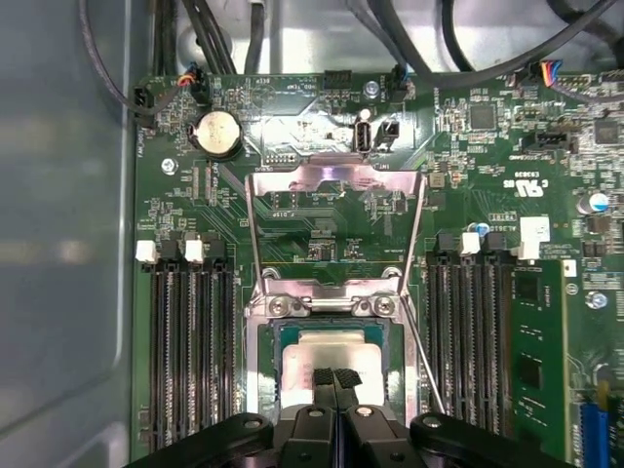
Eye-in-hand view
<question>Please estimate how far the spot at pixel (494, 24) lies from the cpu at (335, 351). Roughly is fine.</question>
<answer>18 cm</answer>
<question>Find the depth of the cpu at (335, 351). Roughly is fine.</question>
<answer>17 cm</answer>
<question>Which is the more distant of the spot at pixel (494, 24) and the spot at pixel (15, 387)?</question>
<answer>the spot at pixel (494, 24)</answer>
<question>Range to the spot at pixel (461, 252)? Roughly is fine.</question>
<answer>16 cm</answer>
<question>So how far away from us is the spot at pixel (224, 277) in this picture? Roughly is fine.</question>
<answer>17 cm</answer>
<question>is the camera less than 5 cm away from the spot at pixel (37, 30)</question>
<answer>no</answer>
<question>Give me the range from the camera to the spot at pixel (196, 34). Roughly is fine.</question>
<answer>19 cm</answer>
